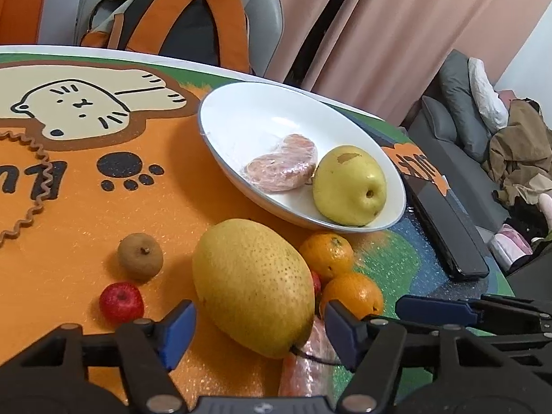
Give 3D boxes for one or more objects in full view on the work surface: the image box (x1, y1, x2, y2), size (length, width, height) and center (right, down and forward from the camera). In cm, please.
red berry: [99, 282, 144, 324]; [2.2, 2.1, 2.1]; [-8.2, 5.4, 15.8] cm
brown round fruit: [117, 233, 163, 282]; [2.4, 2.1, 2.4]; [-8.0, 3.2, 18.0] cm

